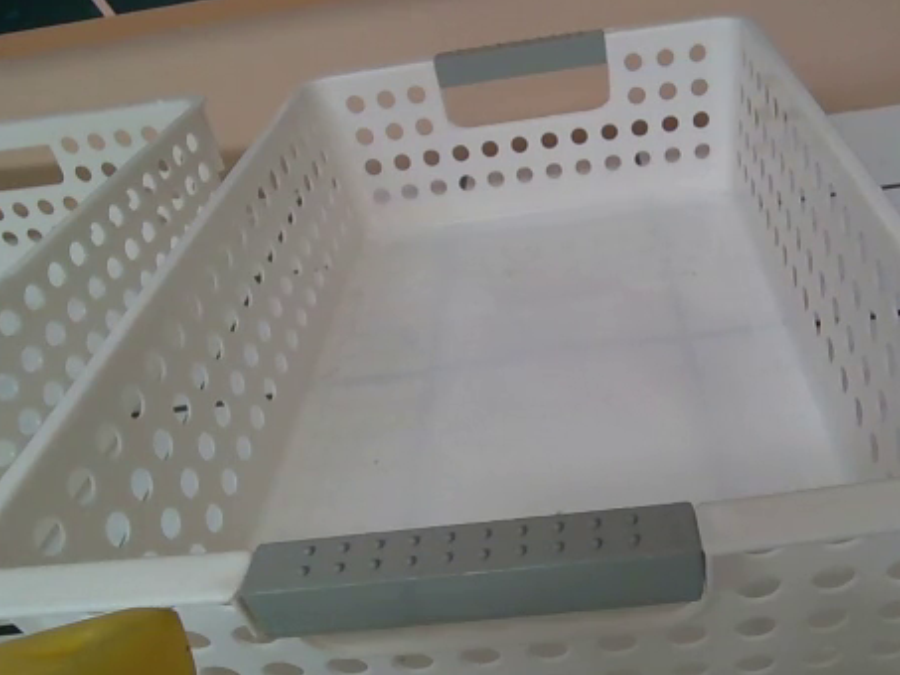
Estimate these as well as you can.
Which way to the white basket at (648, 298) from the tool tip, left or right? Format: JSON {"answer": "right"}
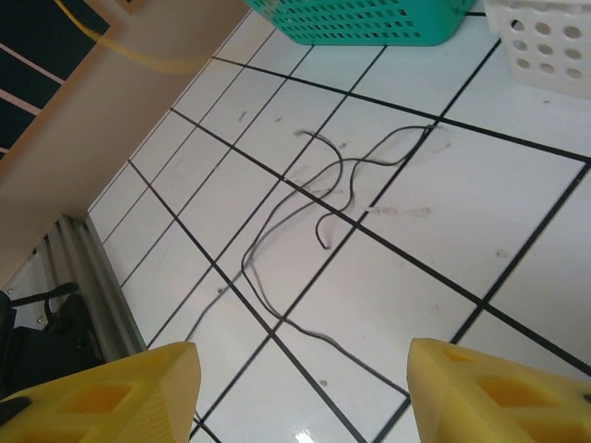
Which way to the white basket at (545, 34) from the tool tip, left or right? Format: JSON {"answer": "right"}
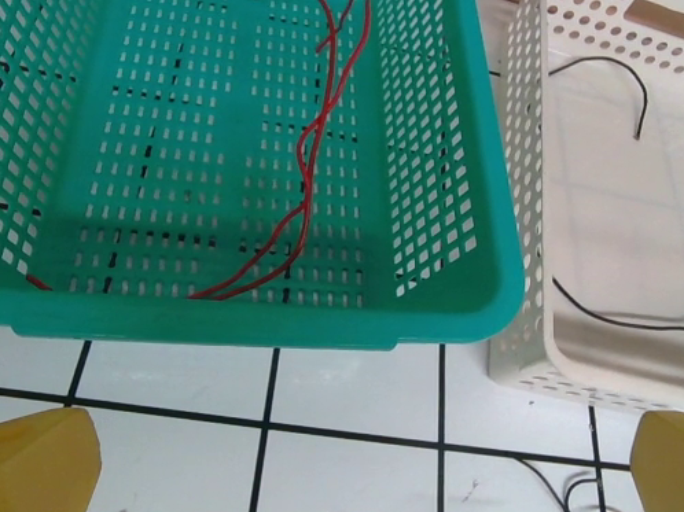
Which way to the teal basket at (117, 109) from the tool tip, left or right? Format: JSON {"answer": "left"}
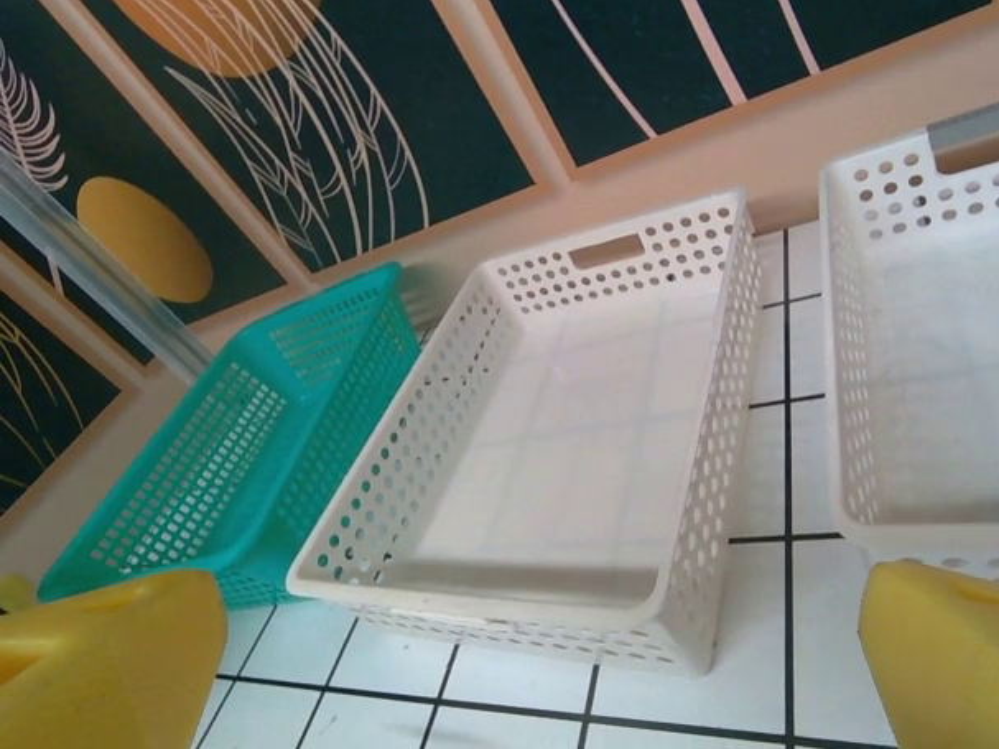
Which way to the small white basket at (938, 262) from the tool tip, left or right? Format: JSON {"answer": "right"}
